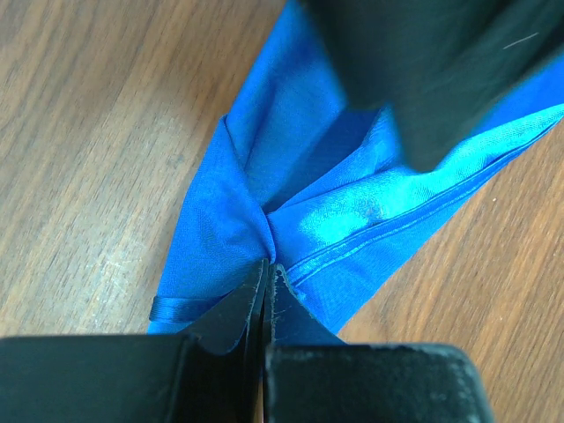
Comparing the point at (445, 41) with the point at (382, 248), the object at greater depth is the point at (382, 248).
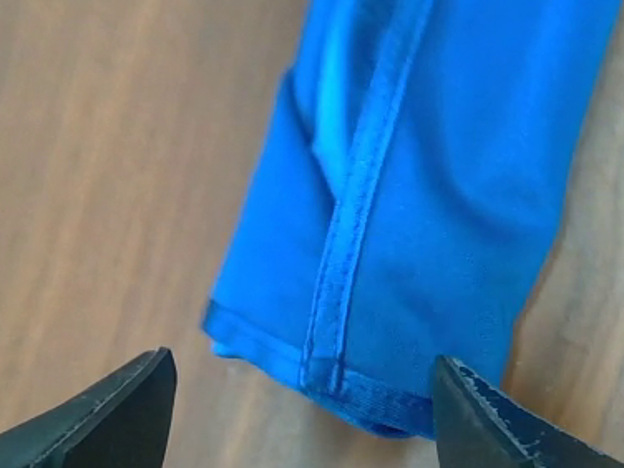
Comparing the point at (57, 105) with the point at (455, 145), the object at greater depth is the point at (57, 105).
